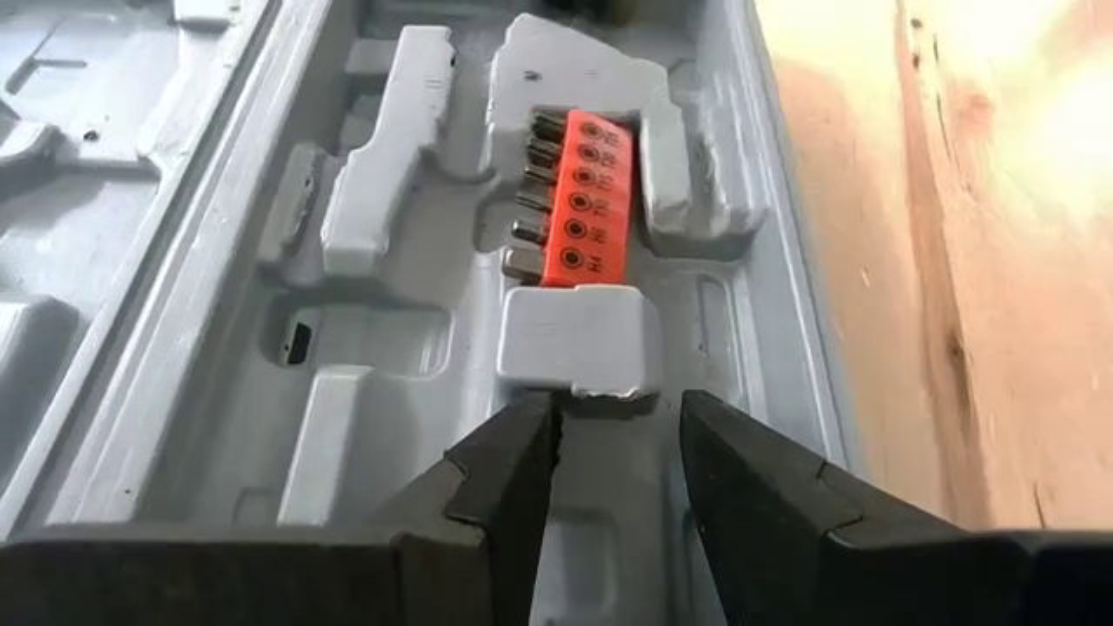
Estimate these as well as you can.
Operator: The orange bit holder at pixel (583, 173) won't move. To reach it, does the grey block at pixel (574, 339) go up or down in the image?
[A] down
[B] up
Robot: [B] up
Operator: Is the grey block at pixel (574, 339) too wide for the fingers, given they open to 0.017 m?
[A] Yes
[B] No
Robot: [A] Yes
